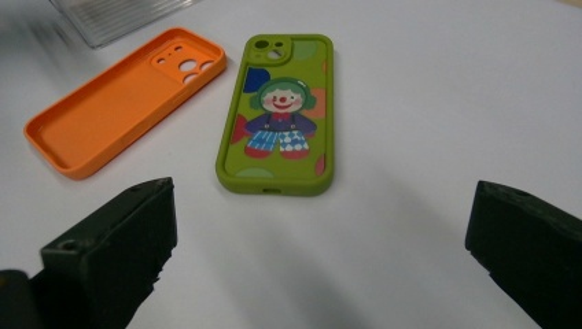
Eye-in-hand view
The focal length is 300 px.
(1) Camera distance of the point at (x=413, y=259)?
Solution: 0.163 metres
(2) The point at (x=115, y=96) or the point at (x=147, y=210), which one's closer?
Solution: the point at (x=147, y=210)
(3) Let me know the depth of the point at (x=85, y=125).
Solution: 0.233 metres
